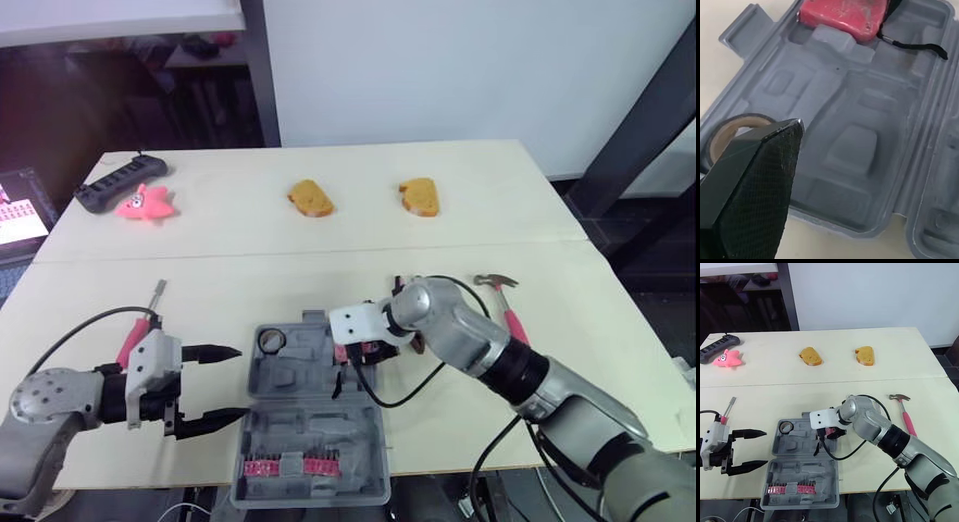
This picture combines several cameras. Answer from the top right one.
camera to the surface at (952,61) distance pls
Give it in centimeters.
22.4

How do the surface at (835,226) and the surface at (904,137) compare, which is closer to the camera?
surface at (835,226)

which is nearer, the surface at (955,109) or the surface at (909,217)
surface at (909,217)

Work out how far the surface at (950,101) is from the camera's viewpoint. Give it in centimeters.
20.8

